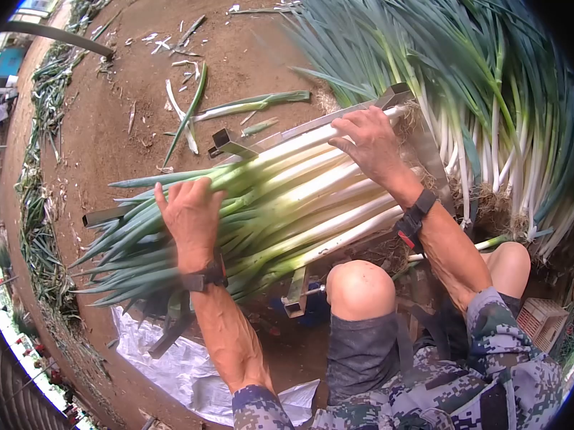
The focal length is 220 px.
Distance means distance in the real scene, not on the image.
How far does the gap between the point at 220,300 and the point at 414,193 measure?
32.0 cm

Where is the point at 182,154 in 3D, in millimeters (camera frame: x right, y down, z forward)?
(-395, -238, 755)

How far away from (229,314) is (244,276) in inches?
5.96

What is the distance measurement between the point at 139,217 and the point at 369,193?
0.507 m

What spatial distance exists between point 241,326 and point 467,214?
2.213 ft

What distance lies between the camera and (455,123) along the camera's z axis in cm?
45.4

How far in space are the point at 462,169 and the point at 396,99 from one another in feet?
1.045

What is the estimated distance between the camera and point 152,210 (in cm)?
40.6

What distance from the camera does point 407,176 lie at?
0.292 metres

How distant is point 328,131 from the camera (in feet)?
1.438

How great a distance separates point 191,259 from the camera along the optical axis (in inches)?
11.16

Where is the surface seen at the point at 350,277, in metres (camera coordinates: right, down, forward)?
(0.091, 0.088, 0.298)

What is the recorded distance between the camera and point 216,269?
0.292 m

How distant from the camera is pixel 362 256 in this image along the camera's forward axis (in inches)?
27.78

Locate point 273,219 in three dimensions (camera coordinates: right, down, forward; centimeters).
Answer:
(-2.5, 0.8, 42.3)

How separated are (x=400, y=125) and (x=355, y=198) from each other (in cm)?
19.4

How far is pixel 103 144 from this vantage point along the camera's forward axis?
2.537ft

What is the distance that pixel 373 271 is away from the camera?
11.62 inches
